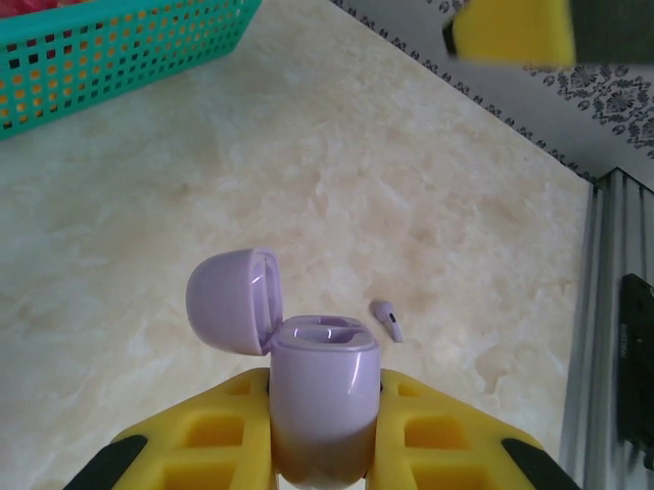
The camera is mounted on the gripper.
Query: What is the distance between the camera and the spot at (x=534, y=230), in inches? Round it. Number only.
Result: 17
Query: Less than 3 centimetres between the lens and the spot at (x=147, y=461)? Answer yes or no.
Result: no
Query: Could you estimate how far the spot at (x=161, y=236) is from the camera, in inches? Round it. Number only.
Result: 11
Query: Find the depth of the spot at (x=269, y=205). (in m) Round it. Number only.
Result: 0.33
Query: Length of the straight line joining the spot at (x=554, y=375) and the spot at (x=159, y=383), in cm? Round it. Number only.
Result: 32
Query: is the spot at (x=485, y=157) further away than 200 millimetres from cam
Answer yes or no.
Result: yes
